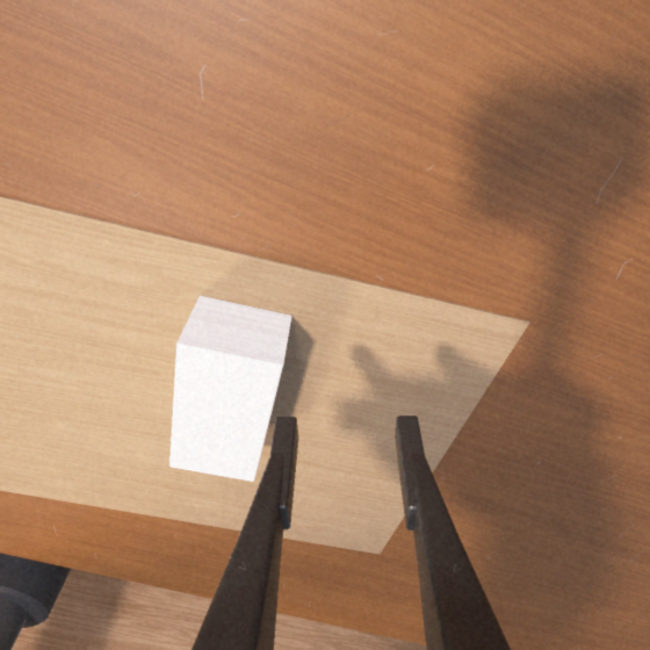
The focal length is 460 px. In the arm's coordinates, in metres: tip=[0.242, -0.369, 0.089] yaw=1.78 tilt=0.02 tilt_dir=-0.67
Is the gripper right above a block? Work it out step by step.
Block: at (225, 387)
Spot straight below the gripper: (346, 295)
Gap right in the picture: about -0.055 m
Gap up in the picture: about -0.024 m
Picture right, in the arm's axes = (cos(yaw), sin(yaw)) = (cos(1.78), sin(1.78)) = (-0.208, 0.978)
Picture up, in the arm's axes = (-sin(yaw), cos(yaw)) = (-0.978, -0.208)
Move = gap right * picture right + gap up * picture up = -0.055 * (-0.208, 0.978) + (-0.024) * (-0.978, -0.208) = (0.035, -0.049) m
New position = tip + move = (0.242, -0.369) + (0.035, -0.049) = (0.277, -0.418) m
Distance to move = sqrt(0.035^2 + (-0.049)^2) = 0.060 m
Lined up (within 0.02 m)? 0.060 >= 0.02, so no
